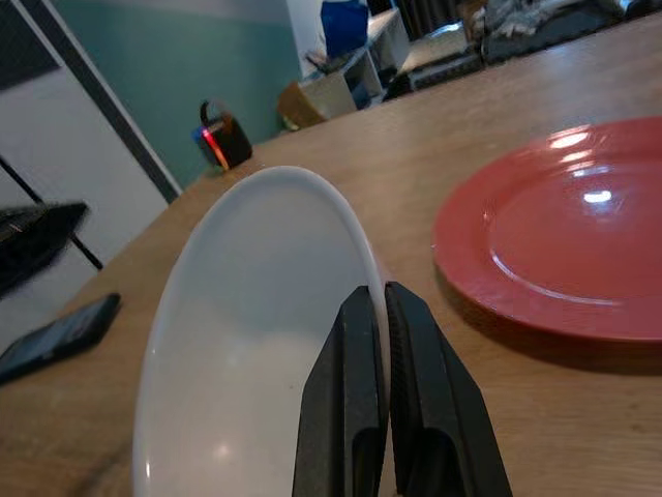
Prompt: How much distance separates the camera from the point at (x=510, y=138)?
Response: 39.1 centimeters

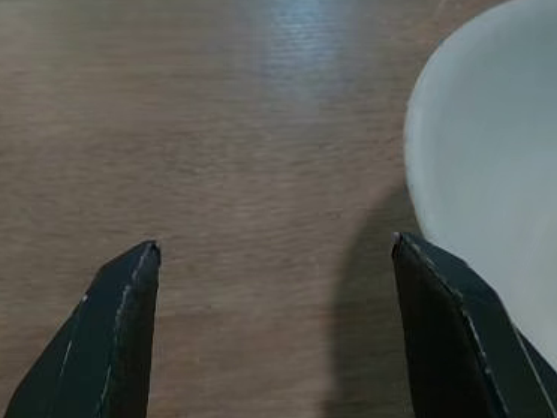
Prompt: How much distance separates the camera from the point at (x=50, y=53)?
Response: 22.1 centimeters

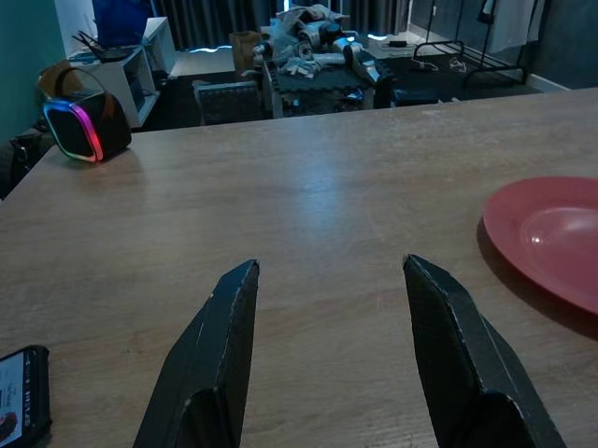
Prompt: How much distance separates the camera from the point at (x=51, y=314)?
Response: 30.5 centimeters

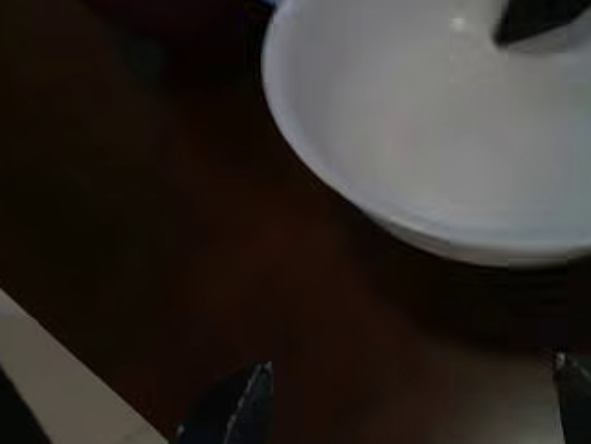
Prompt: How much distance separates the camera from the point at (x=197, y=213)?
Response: 31.3 centimeters

